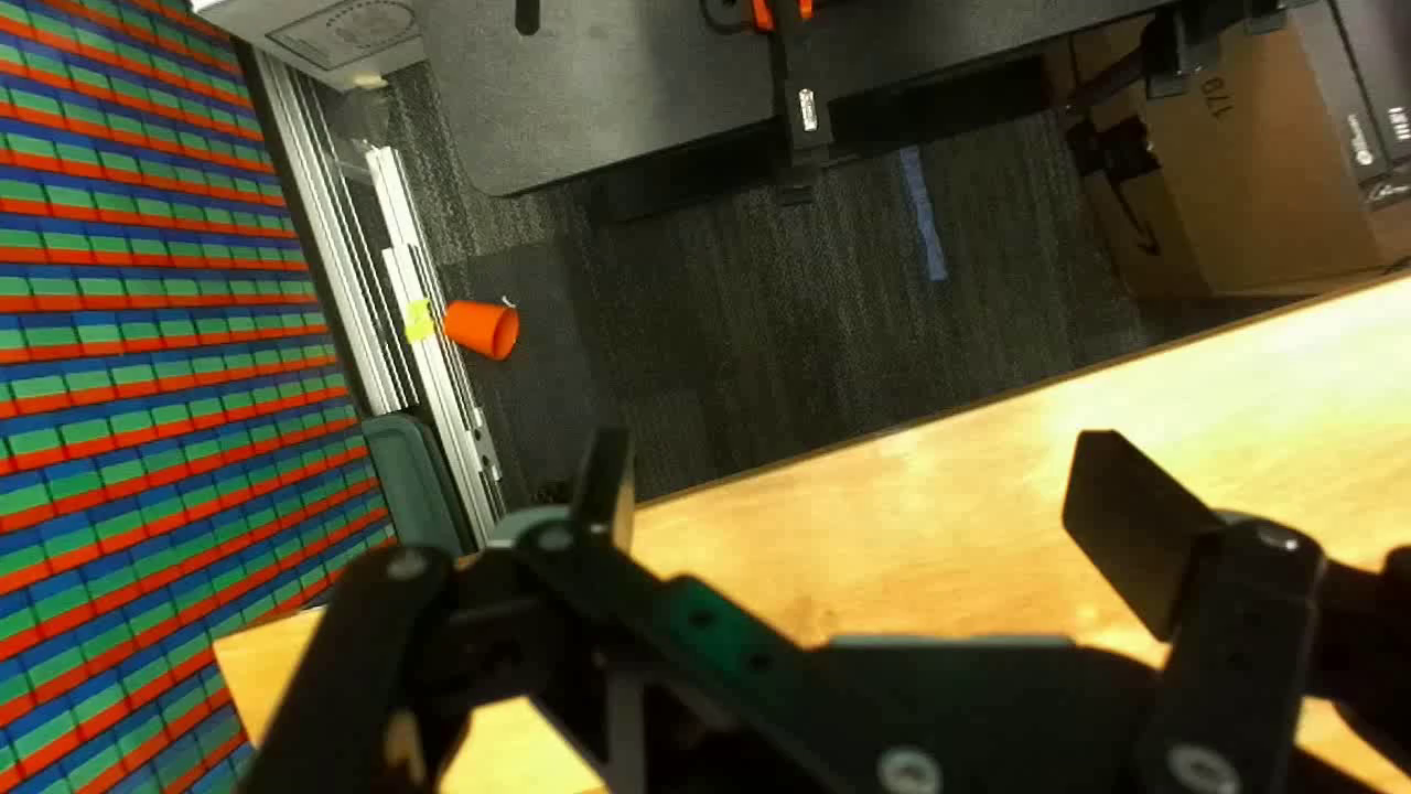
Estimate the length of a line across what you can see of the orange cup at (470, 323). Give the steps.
Actual span ~ 11.3 cm
Opposite edges: (446, 315), (516, 338)
Span in the image = sqrt((516 - 446)**2 + (338 - 315)**2) = 74 px
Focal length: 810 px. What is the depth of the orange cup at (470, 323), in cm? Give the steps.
Distance from the camera = focal length * actual span / span in the image = 810 * 11.3 / 74 = 123.7 cm
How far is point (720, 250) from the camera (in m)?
1.293
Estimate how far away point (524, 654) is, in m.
0.114
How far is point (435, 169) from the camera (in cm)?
130.4
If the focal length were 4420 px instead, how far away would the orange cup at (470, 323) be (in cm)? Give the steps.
Distance from the camera = focal length * actual span / span in the image = 4420 * 11.3 / 74 = 674.9 cm
